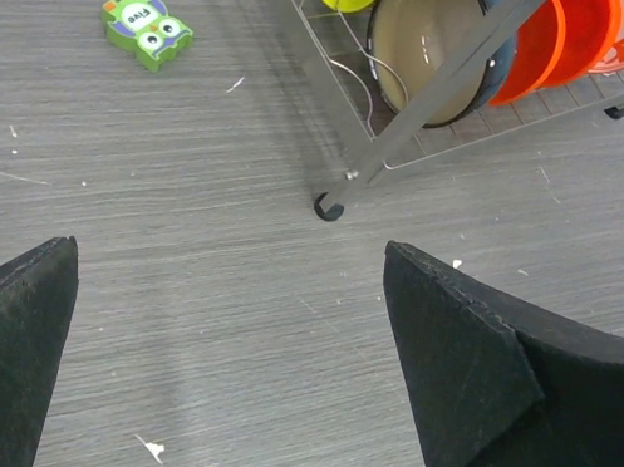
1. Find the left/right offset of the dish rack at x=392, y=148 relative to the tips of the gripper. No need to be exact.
Right 10 cm
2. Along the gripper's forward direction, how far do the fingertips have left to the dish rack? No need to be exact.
17 cm
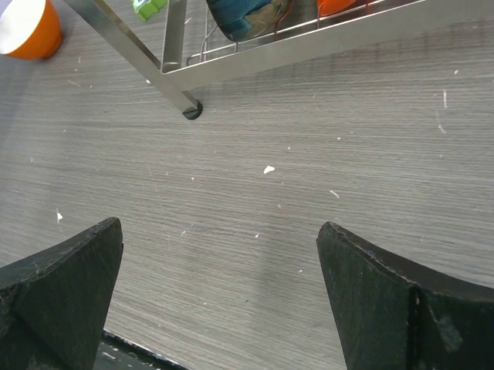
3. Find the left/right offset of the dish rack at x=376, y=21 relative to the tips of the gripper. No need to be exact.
Right 11 cm
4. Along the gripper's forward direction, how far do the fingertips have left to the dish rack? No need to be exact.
15 cm
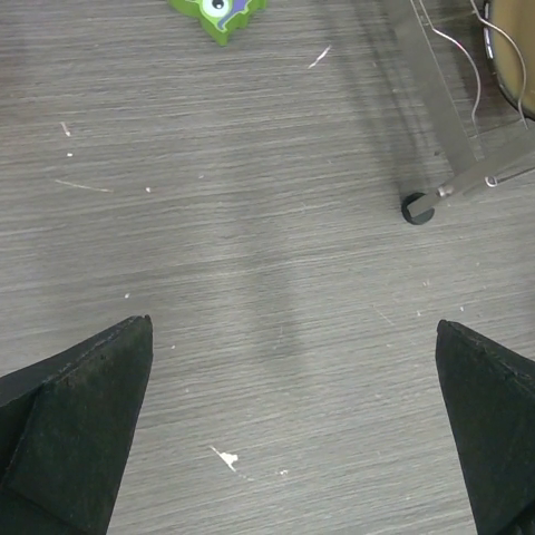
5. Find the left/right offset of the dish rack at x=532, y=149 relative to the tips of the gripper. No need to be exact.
Right 11 cm
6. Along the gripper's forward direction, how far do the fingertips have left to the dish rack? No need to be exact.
10 cm
